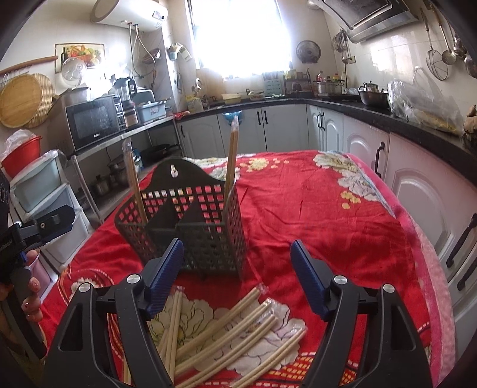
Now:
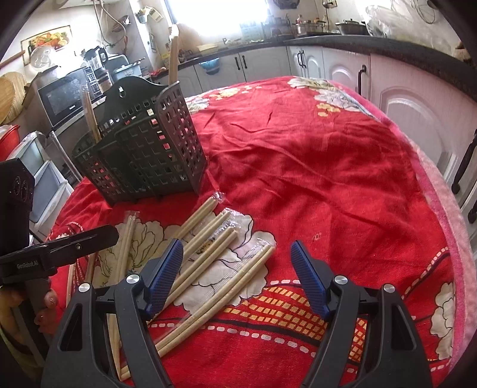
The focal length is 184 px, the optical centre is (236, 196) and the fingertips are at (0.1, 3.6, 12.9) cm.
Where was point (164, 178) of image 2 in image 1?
[211, 260]
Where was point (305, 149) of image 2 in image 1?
[332, 249]
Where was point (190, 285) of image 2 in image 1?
[241, 355]
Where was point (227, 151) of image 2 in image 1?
[267, 244]
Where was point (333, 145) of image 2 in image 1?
[354, 245]
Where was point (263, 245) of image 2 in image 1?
[298, 329]
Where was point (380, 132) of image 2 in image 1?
[392, 229]
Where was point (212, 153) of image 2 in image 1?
[253, 243]
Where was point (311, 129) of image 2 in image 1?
[337, 228]
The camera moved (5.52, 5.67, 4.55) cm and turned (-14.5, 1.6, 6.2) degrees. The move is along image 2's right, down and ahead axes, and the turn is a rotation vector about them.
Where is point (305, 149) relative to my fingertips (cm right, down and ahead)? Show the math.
Match in image 1: (332, 249)
Lens distortion: too large to triangulate
Depth ~ 20.2 cm
Right of the camera ~ 8.2 cm
Down from the camera ~ -5.6 cm
Offset = (right, down, depth) - fingertips = (8.2, -5.6, 20.2) - (0.1, 3.6, 12.9) = (8.1, -9.2, 7.3) cm
Is that point where the fingertips would close? no
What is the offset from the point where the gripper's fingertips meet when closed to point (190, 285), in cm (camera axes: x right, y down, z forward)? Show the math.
Match in image 1: (241, 355)
Lens distortion: too large to triangulate
Depth ~ 13.7 cm
Right of the camera ~ -3.8 cm
Down from the camera ~ 7.4 cm
Offset = (right, down, depth) - fingertips = (-3.8, 7.4, 13.7) - (0.1, 3.6, 12.9) = (-3.9, 3.8, 0.8) cm
Is that point where the fingertips would close? no
